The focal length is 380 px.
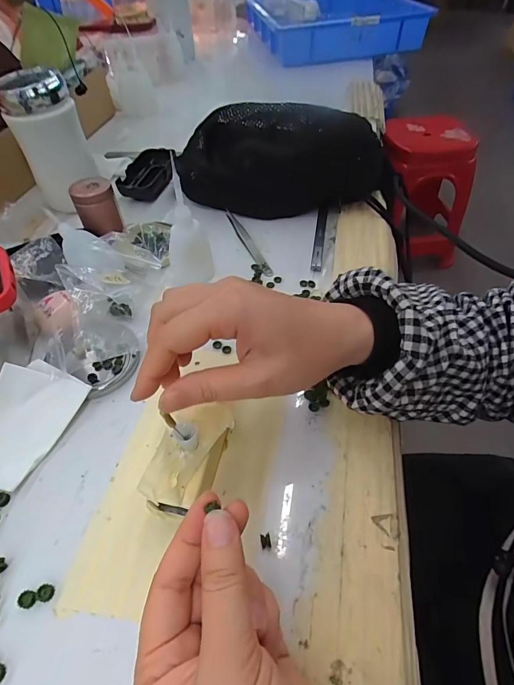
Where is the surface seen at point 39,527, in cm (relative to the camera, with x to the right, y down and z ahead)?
(-14.2, 12.1, 24.6)

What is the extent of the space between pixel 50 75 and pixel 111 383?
0.348 meters

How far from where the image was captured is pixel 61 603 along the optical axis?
0.219 metres

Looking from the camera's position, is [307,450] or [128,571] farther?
[307,450]

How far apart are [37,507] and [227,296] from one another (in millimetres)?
197

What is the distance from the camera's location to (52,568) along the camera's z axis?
23.0 cm

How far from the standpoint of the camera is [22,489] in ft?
0.857

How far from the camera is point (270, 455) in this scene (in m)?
0.271

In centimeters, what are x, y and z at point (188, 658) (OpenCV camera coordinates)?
(-2.9, 13.4, 15.9)

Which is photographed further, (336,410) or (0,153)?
(0,153)

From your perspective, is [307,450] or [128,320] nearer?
[307,450]

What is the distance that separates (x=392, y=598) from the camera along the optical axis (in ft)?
0.708

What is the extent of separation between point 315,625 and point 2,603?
18.1 centimetres

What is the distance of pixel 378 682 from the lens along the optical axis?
192mm

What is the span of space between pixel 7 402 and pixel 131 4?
1053mm

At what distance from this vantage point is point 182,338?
0.668ft

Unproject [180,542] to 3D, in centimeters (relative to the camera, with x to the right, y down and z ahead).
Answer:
(-3.6, 9.5, 17.8)

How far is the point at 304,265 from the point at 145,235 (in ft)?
0.594

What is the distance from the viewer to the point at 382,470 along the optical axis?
26.2cm

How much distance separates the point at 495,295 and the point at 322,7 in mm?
1181

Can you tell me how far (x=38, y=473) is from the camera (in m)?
0.269

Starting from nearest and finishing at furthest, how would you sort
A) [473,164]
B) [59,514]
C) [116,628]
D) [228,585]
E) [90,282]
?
[228,585] → [116,628] → [59,514] → [90,282] → [473,164]

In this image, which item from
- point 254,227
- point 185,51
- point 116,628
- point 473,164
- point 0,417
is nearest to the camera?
point 116,628
